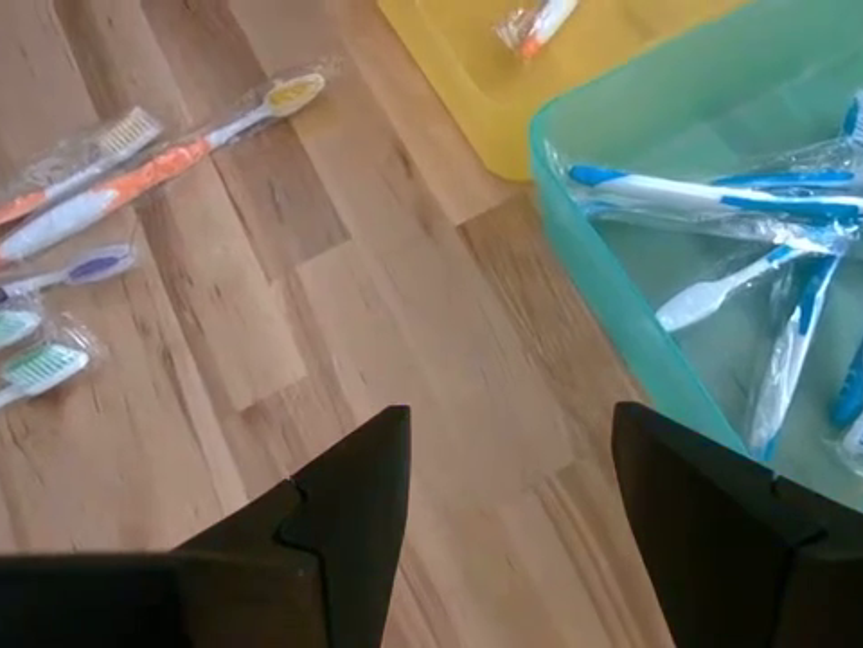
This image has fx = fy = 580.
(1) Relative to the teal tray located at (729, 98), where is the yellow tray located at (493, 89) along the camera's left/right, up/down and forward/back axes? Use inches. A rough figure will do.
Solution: 4 left, 0 up and 1 forward
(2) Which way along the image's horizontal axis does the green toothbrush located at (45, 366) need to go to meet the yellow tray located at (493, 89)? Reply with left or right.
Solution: right
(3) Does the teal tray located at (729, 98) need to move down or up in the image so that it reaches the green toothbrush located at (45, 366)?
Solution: down
